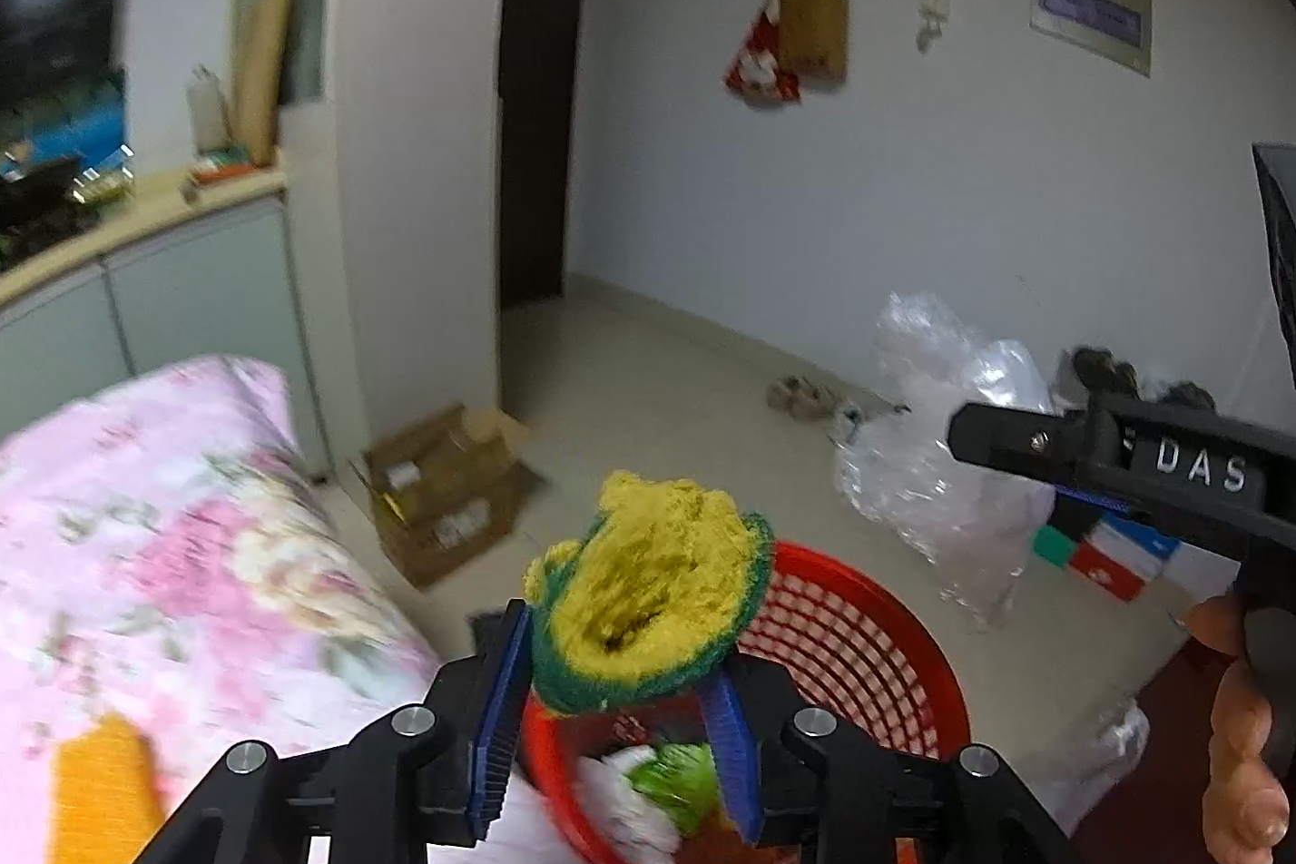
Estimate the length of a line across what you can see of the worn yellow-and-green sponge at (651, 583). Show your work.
Physical size ≈ 5.1 cm
Edge pixels: (546, 704), (729, 495)
Size in pixels = sqrt((729 - 546)^2 + (704 - 495)^2) = 278 px
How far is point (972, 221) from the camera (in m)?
1.222
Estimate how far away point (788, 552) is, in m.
0.288
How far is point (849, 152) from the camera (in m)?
1.369
